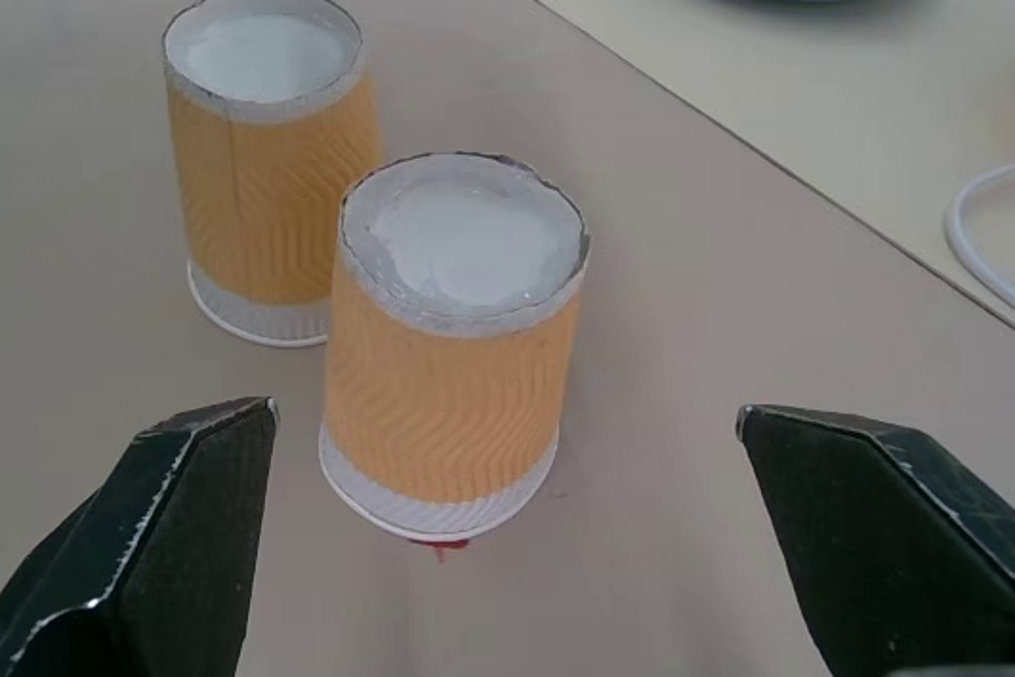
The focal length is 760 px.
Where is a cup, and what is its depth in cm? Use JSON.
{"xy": [271, 105], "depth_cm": 19.3}
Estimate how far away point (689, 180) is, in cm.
32.1
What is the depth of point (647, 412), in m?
0.245
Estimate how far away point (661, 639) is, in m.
0.202
